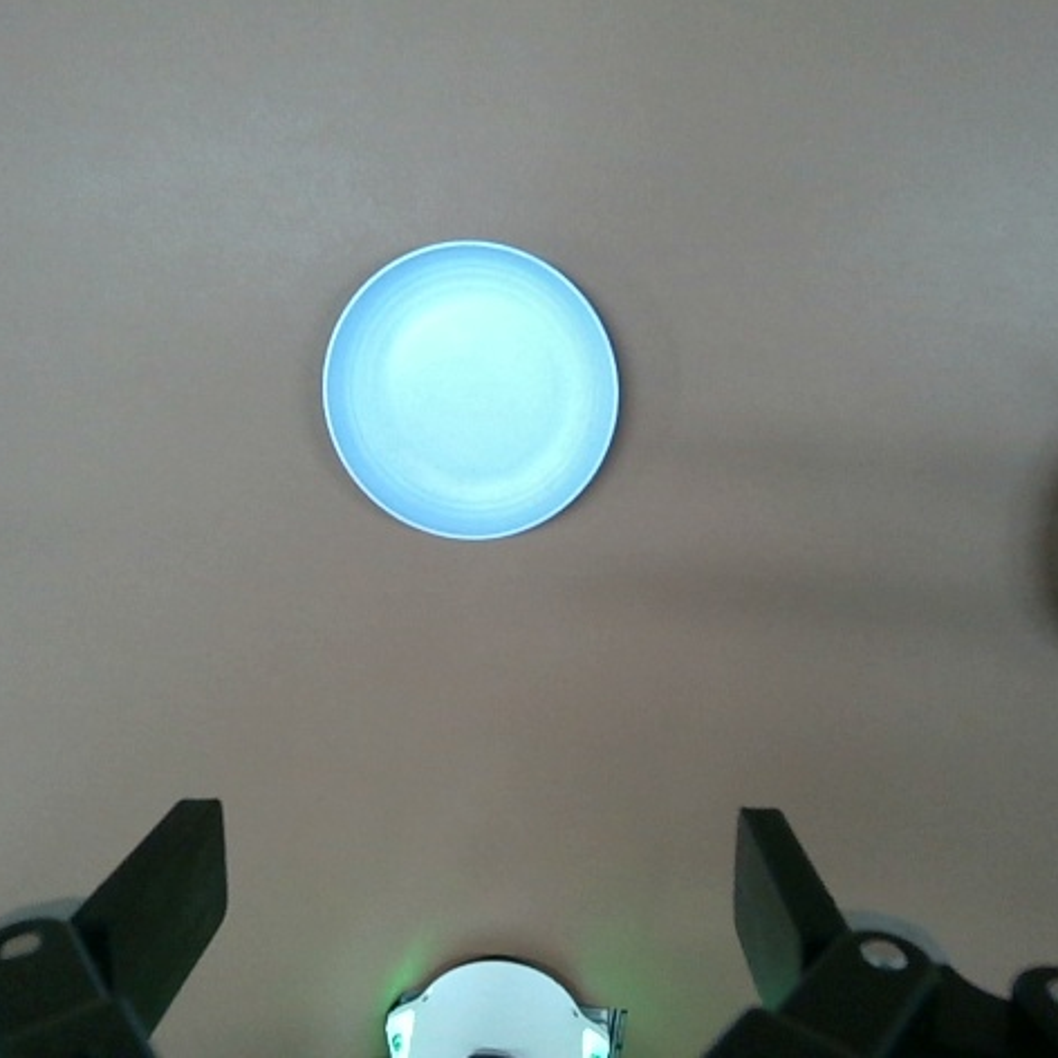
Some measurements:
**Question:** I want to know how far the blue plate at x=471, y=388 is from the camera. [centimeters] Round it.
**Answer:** 60

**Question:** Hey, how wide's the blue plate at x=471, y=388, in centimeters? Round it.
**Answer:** 20

